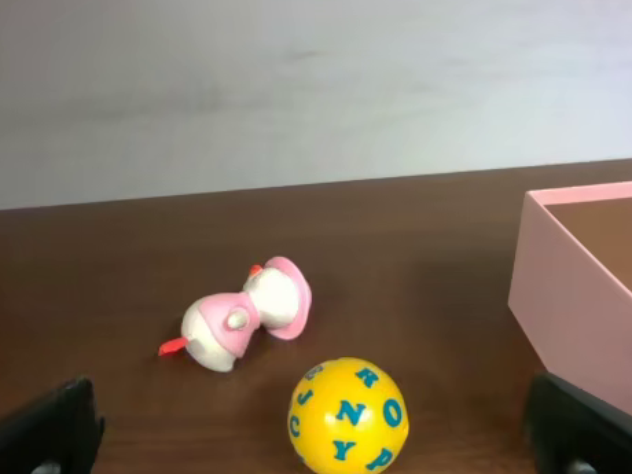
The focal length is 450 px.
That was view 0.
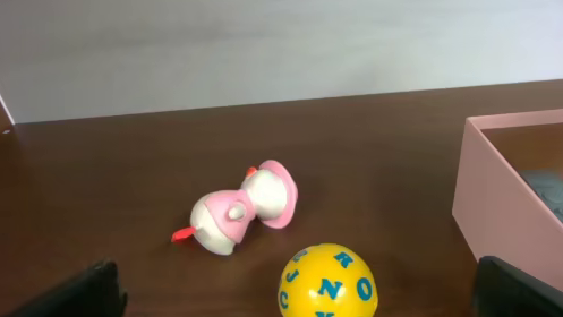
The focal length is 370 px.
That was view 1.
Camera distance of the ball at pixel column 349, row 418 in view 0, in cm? 22.8
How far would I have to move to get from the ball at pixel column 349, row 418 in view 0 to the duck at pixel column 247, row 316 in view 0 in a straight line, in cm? 12.4
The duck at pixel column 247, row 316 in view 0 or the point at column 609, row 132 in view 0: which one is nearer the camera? duck at pixel column 247, row 316 in view 0
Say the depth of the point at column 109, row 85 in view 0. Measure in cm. 57.5
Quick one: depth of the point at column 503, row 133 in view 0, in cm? 58.9
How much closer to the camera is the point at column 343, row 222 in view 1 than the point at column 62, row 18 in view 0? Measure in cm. 18.6
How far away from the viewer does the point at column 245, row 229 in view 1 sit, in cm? 34.0
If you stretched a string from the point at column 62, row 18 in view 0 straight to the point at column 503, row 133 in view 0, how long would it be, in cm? 57.3
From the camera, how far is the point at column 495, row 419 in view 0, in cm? 27.2
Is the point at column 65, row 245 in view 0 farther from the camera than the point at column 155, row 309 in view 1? Yes.
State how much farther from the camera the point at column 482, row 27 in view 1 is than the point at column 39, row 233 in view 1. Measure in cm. 11.4
